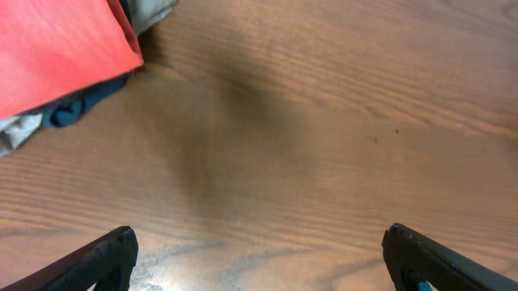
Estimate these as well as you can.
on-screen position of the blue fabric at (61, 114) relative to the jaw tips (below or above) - above
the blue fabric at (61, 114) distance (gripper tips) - 260 millimetres
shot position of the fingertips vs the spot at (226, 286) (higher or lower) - higher
